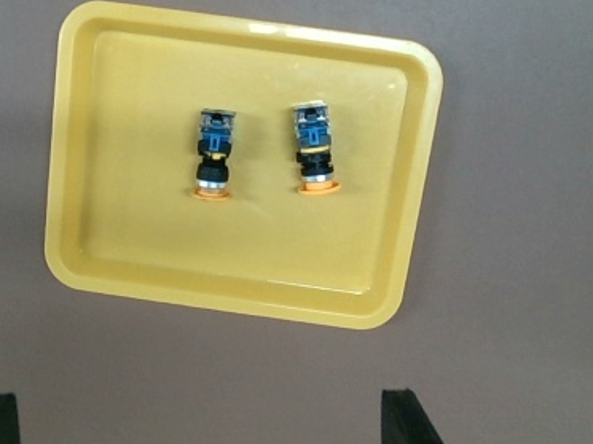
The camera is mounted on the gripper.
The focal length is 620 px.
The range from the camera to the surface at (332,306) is 0.590m.
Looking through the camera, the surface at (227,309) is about 0.580m away.
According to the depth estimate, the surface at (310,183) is 0.545m from the camera.
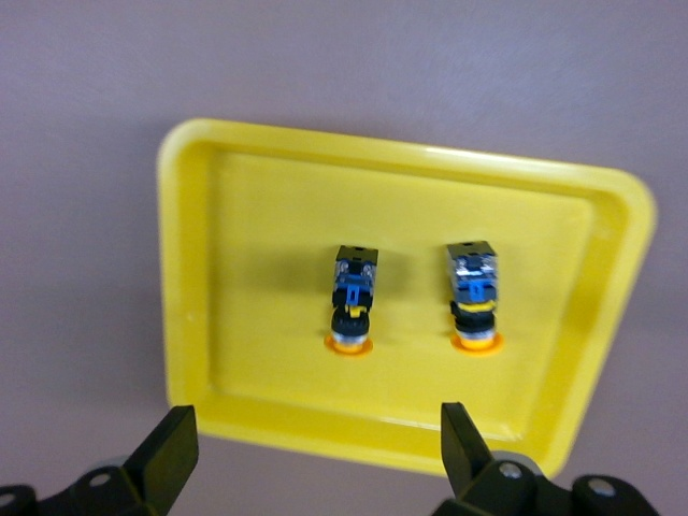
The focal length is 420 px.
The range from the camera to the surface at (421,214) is 0.306m.
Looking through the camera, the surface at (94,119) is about 0.309m away.
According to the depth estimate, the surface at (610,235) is 0.281m from the camera.
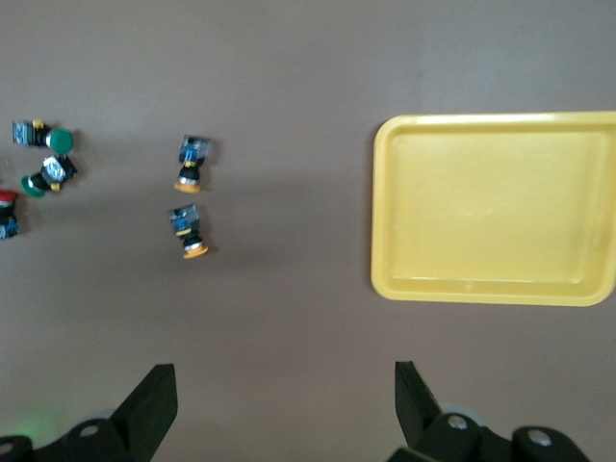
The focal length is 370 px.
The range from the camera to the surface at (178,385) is 0.684m.
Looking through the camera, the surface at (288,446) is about 0.686m away.
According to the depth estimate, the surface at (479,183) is 0.528m from the camera.
